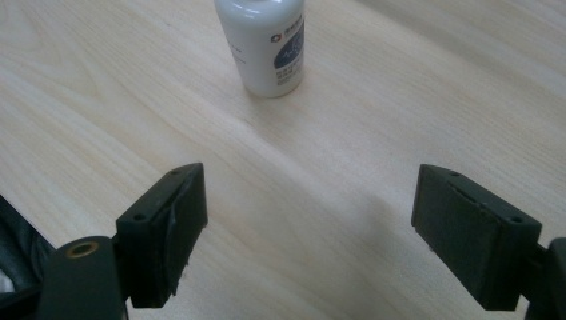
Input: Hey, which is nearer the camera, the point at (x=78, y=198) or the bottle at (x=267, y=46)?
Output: the bottle at (x=267, y=46)
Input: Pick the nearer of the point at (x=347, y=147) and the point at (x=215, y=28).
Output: the point at (x=347, y=147)
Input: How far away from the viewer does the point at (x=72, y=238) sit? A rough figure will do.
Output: 13 cm
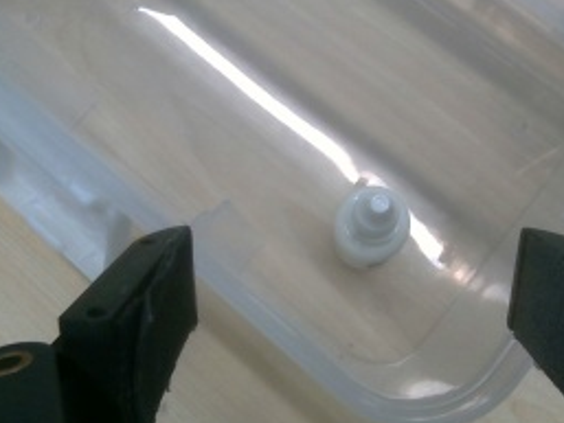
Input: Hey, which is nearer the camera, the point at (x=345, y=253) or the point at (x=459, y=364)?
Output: the point at (x=345, y=253)
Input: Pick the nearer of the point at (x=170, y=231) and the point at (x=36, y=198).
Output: the point at (x=170, y=231)
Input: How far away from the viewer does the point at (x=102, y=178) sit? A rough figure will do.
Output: 16 cm
